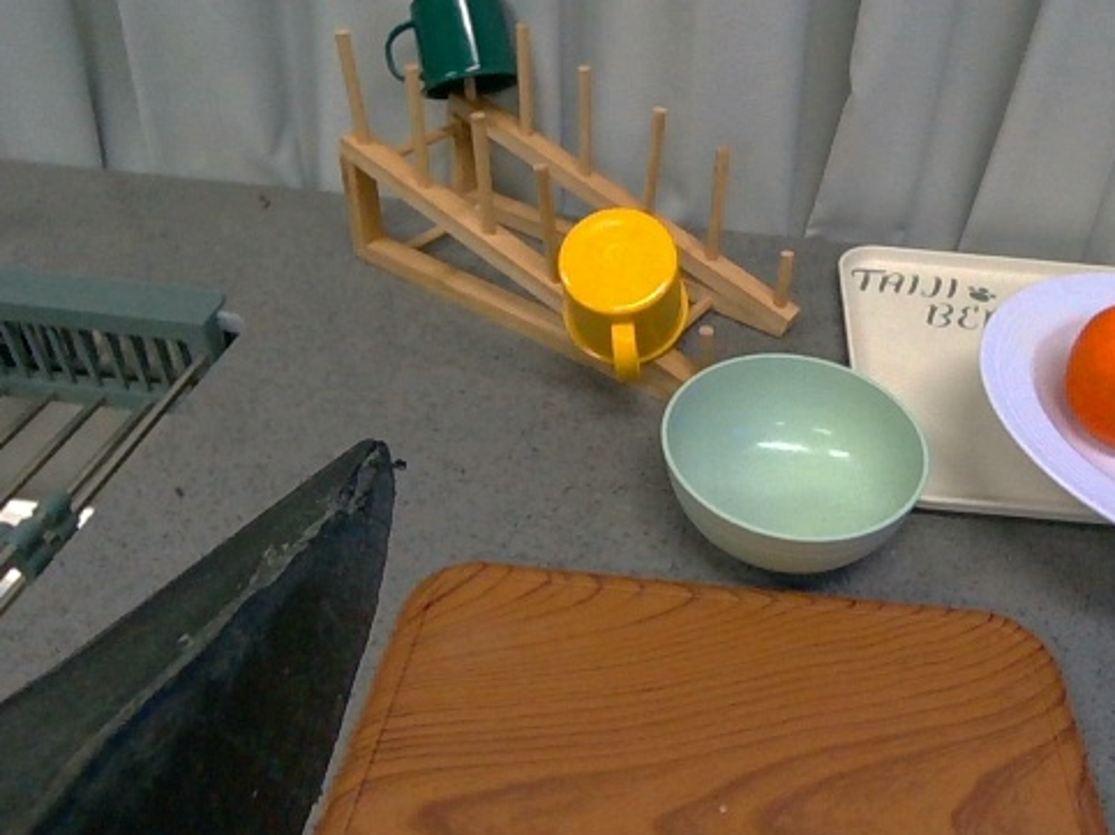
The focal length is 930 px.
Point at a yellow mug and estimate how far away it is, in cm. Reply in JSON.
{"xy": [619, 257], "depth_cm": 51.5}
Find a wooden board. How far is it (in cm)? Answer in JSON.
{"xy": [548, 706], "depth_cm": 38.9}
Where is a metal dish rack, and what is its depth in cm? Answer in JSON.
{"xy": [65, 367], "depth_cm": 64.6}
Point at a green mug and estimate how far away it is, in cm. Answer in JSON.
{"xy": [460, 26], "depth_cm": 67.3}
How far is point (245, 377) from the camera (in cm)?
58.1
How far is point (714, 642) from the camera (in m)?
0.42
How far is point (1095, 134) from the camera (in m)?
0.68
